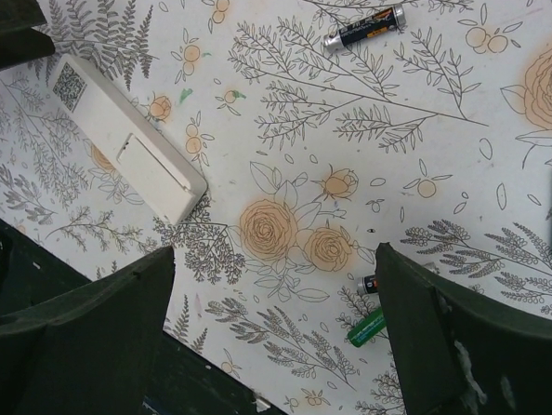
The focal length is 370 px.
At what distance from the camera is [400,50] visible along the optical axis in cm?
19.1

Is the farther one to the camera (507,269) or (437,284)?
(507,269)

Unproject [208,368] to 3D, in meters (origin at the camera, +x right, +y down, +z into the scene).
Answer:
(-0.049, 0.117, 0.264)

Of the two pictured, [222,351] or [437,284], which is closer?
[437,284]

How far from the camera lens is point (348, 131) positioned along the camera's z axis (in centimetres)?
20.6

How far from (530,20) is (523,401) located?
0.18 metres

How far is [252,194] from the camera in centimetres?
23.5

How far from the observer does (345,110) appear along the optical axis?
0.676 feet

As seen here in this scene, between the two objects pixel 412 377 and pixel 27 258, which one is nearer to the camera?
pixel 412 377

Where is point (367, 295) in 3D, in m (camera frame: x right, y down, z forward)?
(0.053, 0.051, 0.210)

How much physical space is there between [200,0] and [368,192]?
0.17m

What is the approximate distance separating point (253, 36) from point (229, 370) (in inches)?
8.74

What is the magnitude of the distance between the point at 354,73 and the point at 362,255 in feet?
0.33

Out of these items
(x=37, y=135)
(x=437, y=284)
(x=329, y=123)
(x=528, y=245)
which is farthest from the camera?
(x=37, y=135)

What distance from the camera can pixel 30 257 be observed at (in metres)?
0.34

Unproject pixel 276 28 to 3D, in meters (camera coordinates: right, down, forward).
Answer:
(0.000, -0.107, 0.218)

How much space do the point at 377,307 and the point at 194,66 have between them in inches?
7.57

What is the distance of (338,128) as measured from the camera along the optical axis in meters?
0.21

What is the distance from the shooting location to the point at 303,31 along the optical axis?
8.34 inches

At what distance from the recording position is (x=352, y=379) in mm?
218

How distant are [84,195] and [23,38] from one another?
0.12m

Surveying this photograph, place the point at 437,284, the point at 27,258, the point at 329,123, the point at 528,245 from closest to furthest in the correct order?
1. the point at 437,284
2. the point at 528,245
3. the point at 329,123
4. the point at 27,258

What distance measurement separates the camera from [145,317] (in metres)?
0.12
